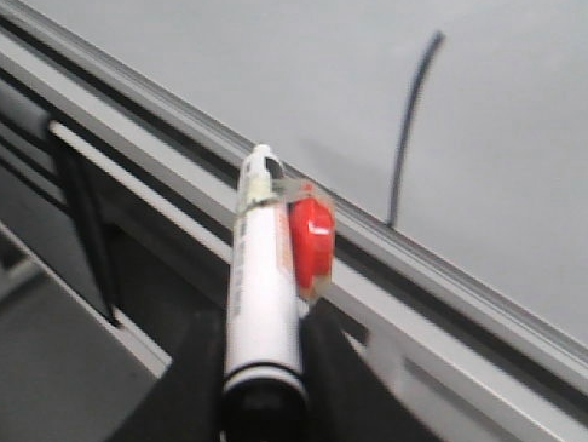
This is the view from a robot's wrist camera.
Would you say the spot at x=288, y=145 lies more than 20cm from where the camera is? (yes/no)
yes

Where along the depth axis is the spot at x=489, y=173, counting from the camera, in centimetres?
20.8cm

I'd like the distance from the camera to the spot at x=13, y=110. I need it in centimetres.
49.7cm

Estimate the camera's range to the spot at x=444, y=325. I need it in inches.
11.2in

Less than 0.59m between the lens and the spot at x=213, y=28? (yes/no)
yes

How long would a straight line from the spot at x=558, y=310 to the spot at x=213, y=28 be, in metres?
0.181m

